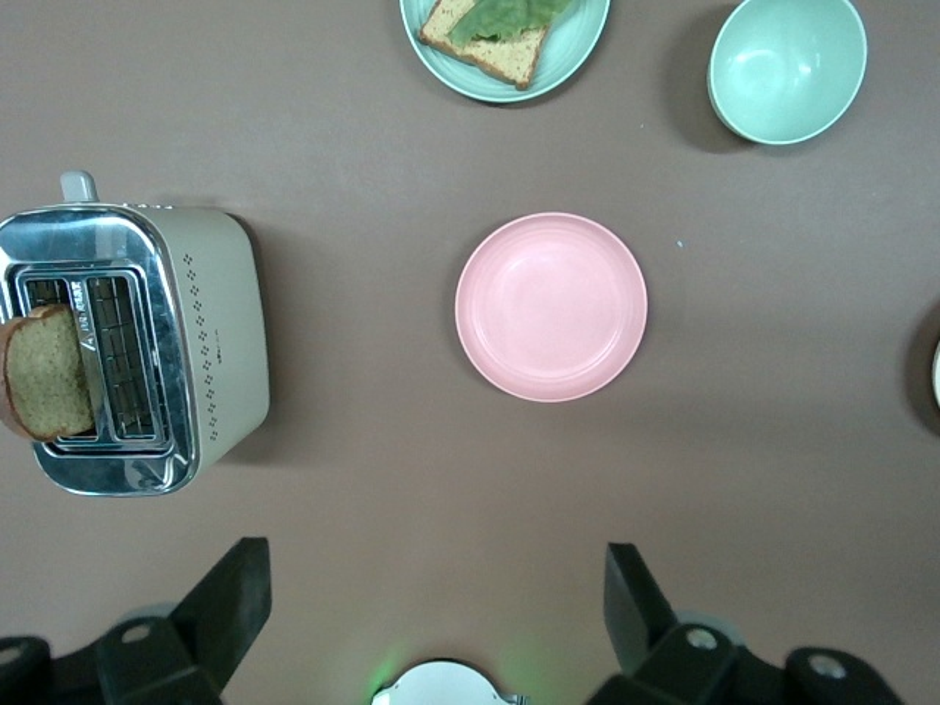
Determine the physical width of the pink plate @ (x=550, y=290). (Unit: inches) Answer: 8.0 in.
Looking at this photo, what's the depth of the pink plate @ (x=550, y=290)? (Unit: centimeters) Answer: 61.1 cm.
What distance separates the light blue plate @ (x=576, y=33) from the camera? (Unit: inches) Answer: 21.4 in.
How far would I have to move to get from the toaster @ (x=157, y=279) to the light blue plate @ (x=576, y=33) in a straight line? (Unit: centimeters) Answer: 44.2 cm.
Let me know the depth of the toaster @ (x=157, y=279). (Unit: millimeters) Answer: 456 mm.
